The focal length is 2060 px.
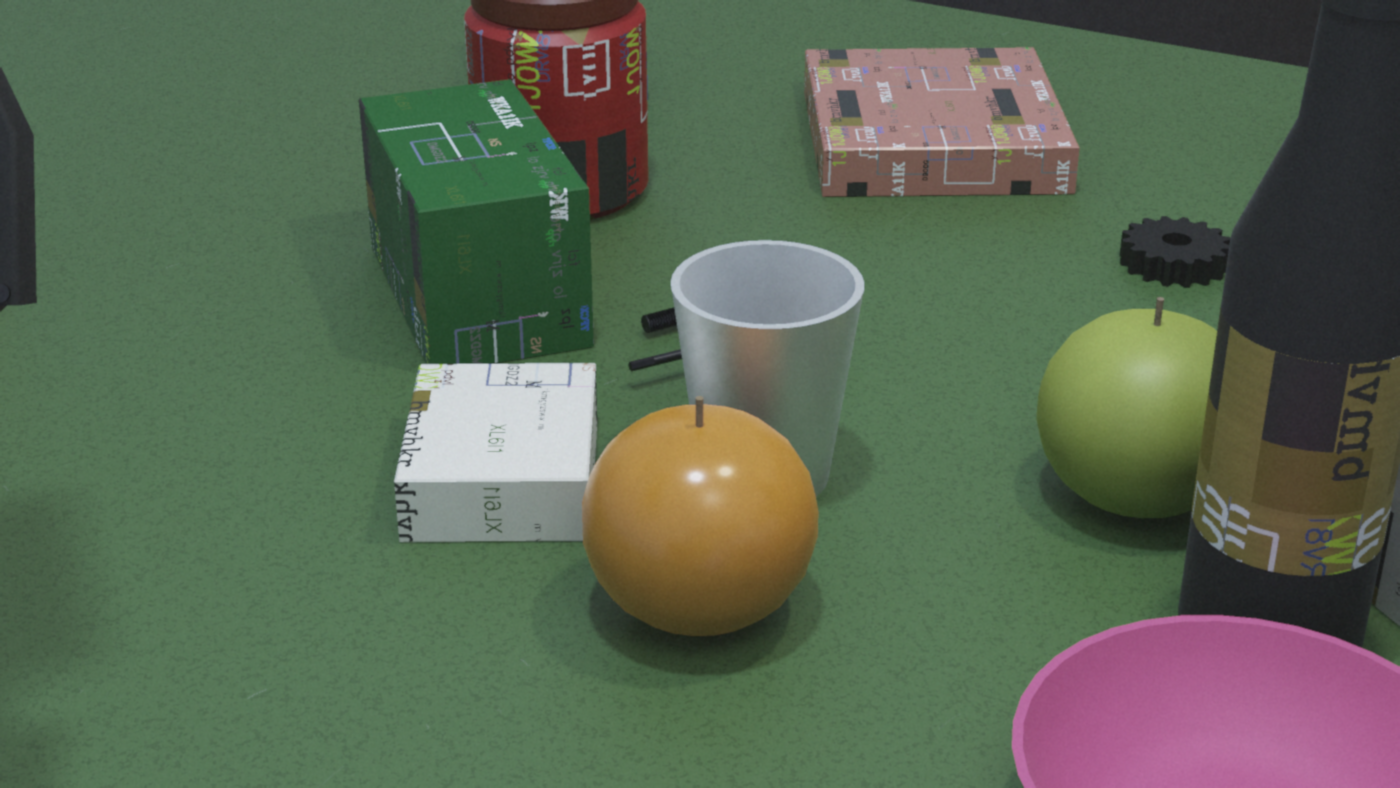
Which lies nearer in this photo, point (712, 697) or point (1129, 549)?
point (712, 697)

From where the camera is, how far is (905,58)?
1060 millimetres

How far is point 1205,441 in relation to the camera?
64.6cm

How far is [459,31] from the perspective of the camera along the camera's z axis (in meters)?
1.167

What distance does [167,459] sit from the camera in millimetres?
771

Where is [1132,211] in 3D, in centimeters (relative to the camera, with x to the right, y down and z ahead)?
(20.1, -8.5, 95.8)

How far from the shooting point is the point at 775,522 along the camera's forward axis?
641 millimetres

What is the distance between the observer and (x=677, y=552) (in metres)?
0.635

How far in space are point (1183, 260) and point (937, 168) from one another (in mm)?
134

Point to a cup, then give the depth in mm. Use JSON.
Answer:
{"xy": [771, 357], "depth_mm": 699}

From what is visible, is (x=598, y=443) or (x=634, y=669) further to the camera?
(x=598, y=443)

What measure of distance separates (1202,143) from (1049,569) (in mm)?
391

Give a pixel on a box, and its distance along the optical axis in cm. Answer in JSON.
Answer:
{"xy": [937, 123], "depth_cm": 98.6}

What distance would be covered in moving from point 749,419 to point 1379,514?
0.198 meters

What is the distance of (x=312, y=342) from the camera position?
85.0 centimetres

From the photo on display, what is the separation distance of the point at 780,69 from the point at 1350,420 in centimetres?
56.0

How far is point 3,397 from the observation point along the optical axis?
31.94 inches

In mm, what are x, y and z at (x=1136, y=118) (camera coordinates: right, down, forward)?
(224, -141, 1055)

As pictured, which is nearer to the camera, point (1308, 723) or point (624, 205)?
point (1308, 723)
